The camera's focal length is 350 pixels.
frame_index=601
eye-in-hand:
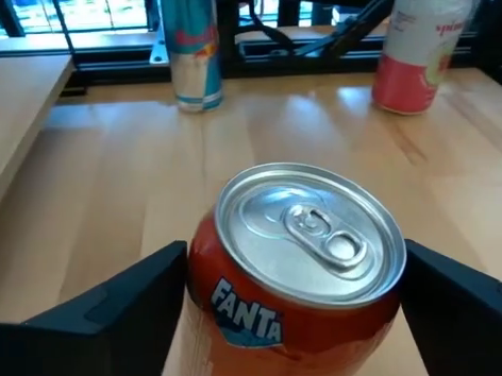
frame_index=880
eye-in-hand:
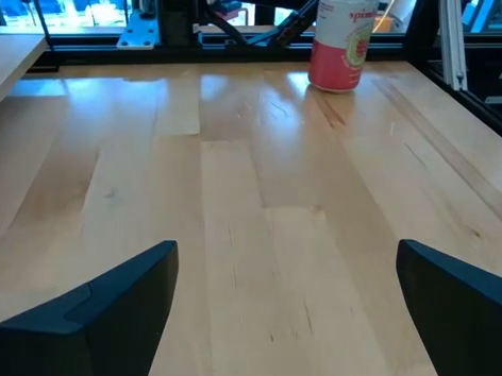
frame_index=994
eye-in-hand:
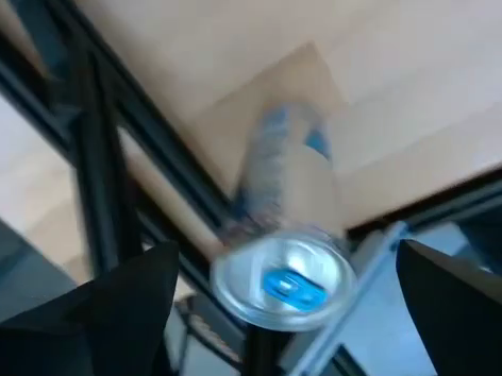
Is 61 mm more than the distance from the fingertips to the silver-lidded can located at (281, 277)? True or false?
true
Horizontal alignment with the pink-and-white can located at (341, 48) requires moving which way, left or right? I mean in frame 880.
Confirmed: right.
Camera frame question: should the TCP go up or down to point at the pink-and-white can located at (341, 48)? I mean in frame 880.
That's a move up.
